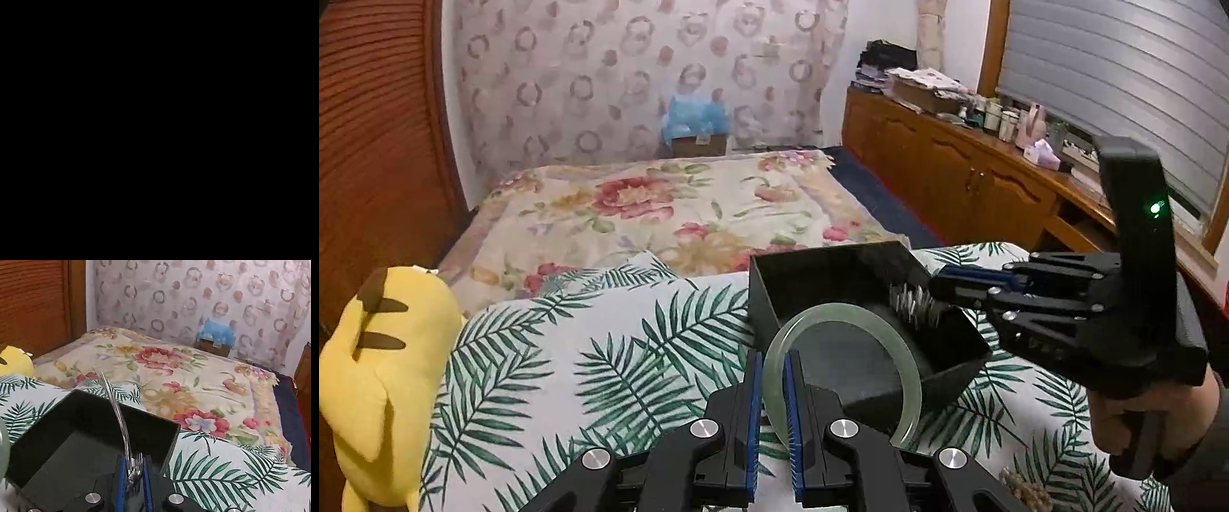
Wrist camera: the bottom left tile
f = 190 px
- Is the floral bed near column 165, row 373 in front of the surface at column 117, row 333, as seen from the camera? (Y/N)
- Y
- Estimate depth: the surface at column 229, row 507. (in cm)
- Roughly 15.8 centimeters
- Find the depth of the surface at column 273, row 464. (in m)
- Roughly 0.206 meters
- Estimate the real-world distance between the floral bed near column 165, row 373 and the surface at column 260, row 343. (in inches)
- Roughly 52.1 inches
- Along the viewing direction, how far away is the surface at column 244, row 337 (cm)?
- Roughly 175.4 centimeters
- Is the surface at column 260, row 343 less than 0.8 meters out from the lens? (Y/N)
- N
